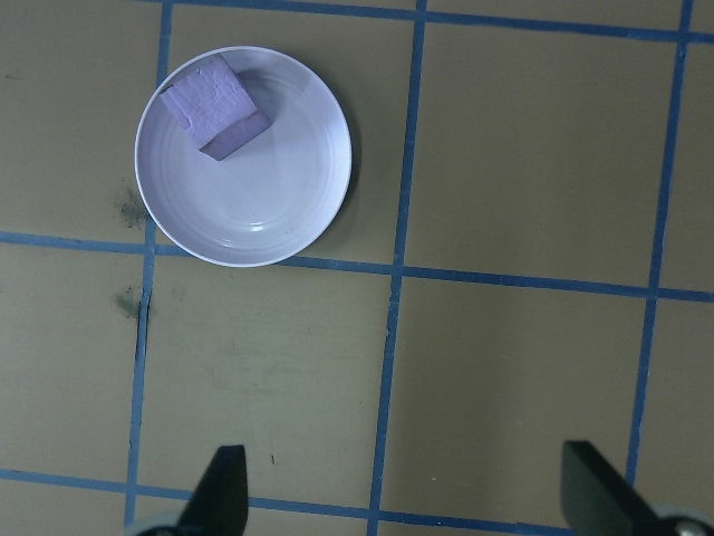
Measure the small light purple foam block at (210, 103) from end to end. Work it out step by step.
True size ≈ 7.6 cm
Edge pixels: (187, 71), (240, 146)
Size in pixels = √((240 - 187)² + (146 - 71)²) = 92 px
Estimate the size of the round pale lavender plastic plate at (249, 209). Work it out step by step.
True size ≈ 19.7 cm
Edge pixels: (243, 46), (243, 266)
Size in pixels = 266 - 46 = 220 px
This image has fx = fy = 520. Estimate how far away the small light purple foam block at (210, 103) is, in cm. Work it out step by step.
Depth = focal length × true size / size in pixels = 520 × 7.6 / 92 = 43.0 cm
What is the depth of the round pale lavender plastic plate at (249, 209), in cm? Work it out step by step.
Depth = focal length × true size / size in pixels = 520 × 19.7 / 220 = 46.6 cm
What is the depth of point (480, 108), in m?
0.48
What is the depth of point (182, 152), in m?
0.49
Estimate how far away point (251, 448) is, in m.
0.50
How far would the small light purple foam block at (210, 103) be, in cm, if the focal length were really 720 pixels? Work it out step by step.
Depth = focal length × true size / size in pixels = 720 × 7.6 / 92 = 59.5 cm
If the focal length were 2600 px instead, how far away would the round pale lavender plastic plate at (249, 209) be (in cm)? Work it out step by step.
Depth = focal length × true size / size in pixels = 2600 × 19.7 / 220 = 232.8 cm
